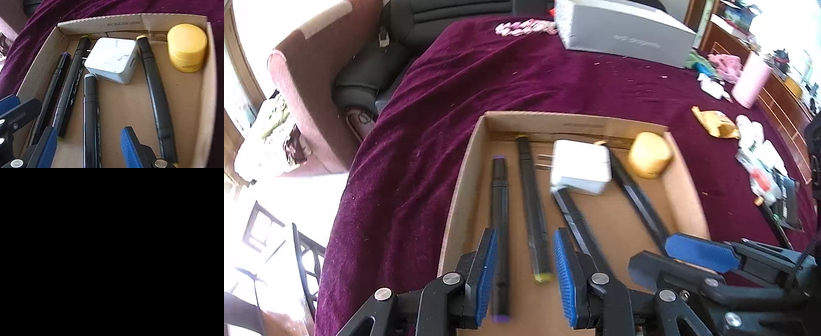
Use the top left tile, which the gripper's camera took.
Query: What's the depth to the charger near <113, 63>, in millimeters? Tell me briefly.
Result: About 167mm.
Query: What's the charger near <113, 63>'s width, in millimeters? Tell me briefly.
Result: Just about 53mm.
